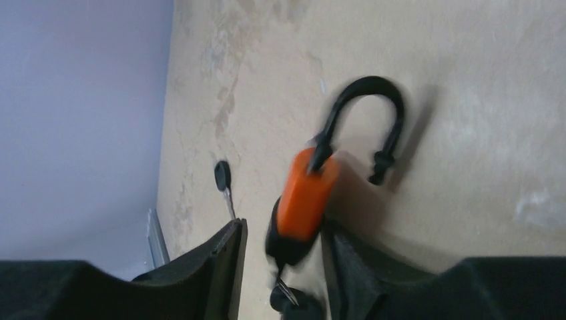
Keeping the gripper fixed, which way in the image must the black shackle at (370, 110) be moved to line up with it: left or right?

left

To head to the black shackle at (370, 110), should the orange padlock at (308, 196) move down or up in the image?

up

